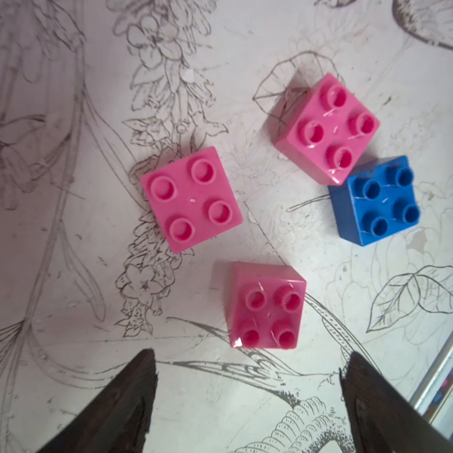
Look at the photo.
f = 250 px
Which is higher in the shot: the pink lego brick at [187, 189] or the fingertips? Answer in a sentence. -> The pink lego brick at [187, 189] is higher in the shot.
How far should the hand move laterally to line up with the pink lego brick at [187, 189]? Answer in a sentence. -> Lining my fingers up with the pink lego brick at [187, 189] takes a sideways move of 2.6 centimetres left.
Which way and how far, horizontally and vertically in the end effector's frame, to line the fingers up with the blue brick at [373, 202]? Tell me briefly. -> Go 5.6 centimetres right and 4.3 centimetres up.
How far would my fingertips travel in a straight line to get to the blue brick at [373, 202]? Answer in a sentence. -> Right now, the blue brick at [373, 202] is 8.4 centimetres from the gripper tips.
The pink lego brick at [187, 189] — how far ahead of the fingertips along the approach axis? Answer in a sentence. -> Moving straight along its axis, the tool tip reaches the level of the pink lego brick at [187, 189] after 3.4 centimetres.
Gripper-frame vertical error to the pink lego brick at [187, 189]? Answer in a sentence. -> The TCP, moving up or down in the tool frame to center on the pink lego brick at [187, 189], needs to go 5.3 centimetres up.
